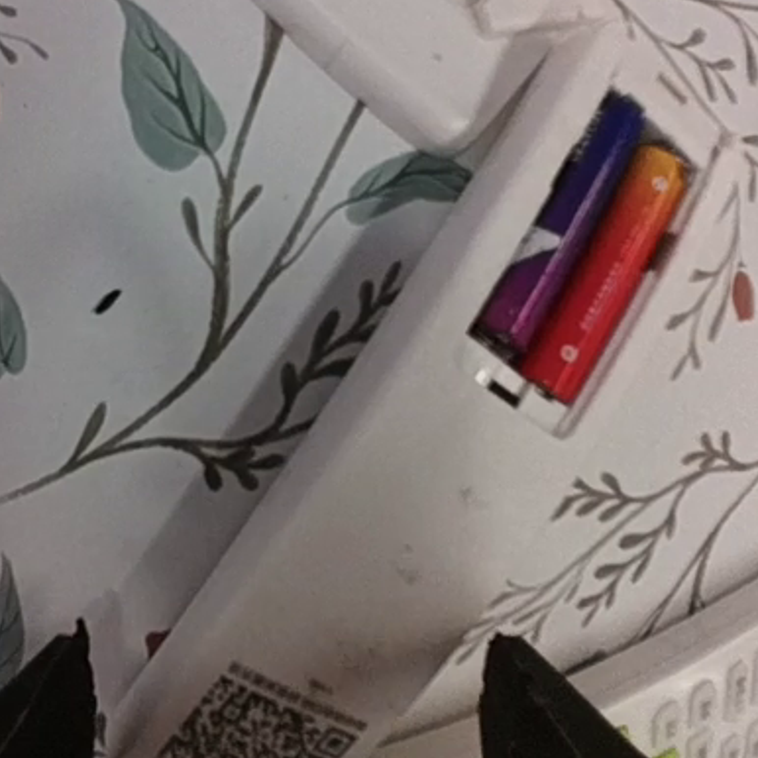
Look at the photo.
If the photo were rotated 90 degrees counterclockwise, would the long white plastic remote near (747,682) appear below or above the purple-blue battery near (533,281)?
above
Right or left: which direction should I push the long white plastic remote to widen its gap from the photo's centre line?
right
